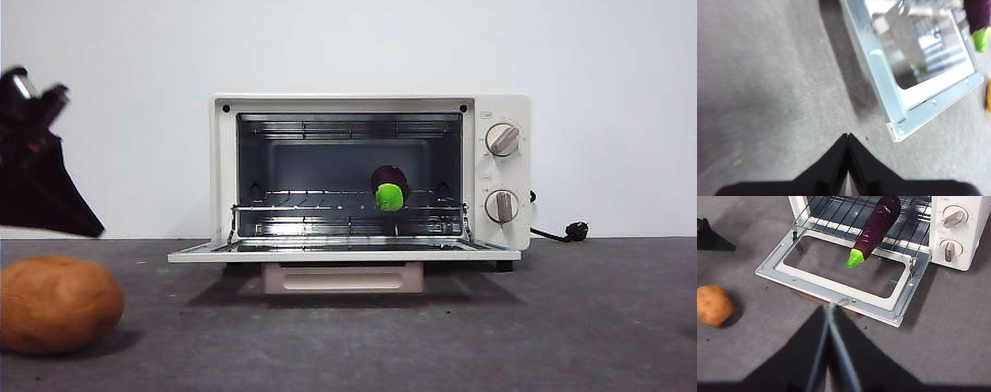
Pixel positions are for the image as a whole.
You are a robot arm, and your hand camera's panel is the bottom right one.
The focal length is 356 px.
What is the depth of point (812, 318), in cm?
11.4
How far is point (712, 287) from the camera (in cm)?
65.2
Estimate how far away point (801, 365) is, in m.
0.086
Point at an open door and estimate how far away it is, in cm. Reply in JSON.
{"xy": [840, 271], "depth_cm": 70.2}
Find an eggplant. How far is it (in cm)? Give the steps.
Location: (874, 228)
Endpoints: (864, 227), (882, 237)
Size in pixels = √((882 - 864)² + (237 - 227)²) = 21 px
Physical size ≈ 3.7 cm
Distance from the camera = focal length × physical size / size in pixels = 356 × 3.7 / 21 = 62.7 cm
